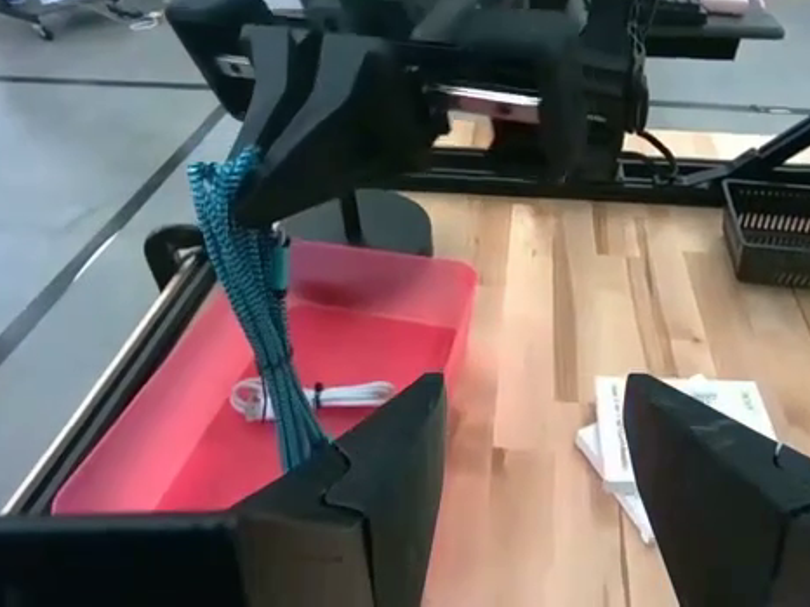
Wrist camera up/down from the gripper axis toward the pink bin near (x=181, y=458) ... down
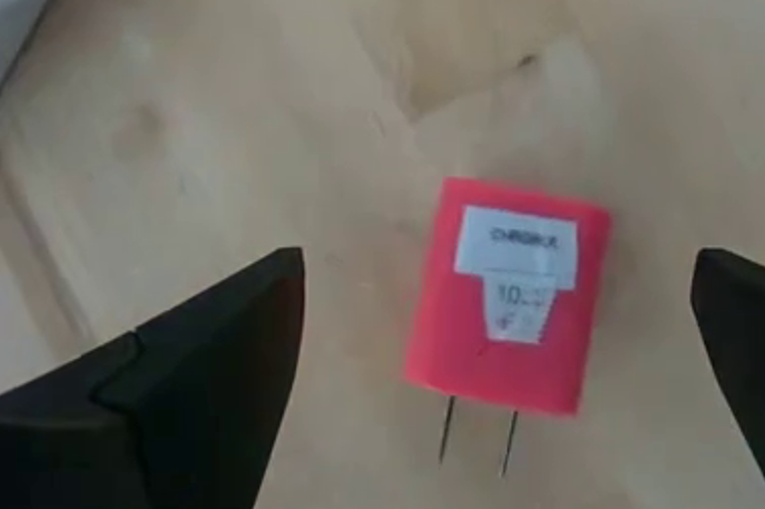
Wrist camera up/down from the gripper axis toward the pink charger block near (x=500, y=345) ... down
